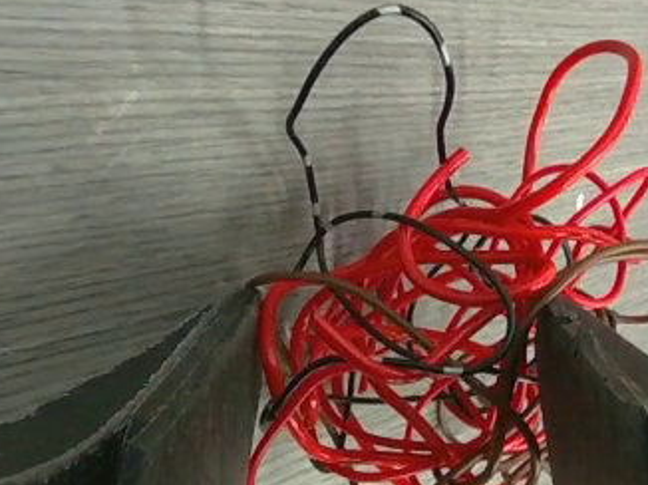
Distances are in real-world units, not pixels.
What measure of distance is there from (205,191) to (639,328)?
0.20 metres

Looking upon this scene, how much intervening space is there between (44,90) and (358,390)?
8.9 centimetres

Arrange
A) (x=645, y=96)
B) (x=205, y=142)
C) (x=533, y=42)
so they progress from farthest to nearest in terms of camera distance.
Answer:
1. (x=645, y=96)
2. (x=533, y=42)
3. (x=205, y=142)

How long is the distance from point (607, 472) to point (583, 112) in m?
0.15

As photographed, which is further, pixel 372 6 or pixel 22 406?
pixel 372 6

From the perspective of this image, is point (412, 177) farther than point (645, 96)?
No

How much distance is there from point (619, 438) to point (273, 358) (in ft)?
0.25

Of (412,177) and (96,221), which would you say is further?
(412,177)

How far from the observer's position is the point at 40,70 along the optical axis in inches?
4.94

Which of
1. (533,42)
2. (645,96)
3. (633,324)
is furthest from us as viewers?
(633,324)

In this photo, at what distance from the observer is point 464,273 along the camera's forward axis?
15.1 centimetres

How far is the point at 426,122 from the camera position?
0.18m

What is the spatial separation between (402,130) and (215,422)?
3.47 inches

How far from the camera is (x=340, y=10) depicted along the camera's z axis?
0.16 metres

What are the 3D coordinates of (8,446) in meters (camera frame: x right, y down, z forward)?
(-0.031, 0.020, 0.081)

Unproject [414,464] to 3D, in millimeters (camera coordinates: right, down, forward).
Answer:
(17, 42, 148)

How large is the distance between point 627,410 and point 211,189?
0.292ft

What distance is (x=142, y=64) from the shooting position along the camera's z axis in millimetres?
135

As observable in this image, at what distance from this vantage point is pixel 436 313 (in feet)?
0.63

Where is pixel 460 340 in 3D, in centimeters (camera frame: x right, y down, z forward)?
(2.6, 1.9, 14.9)

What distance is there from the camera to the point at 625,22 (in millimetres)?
233

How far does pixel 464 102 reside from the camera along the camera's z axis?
19.1 centimetres

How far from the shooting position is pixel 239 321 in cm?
13.1
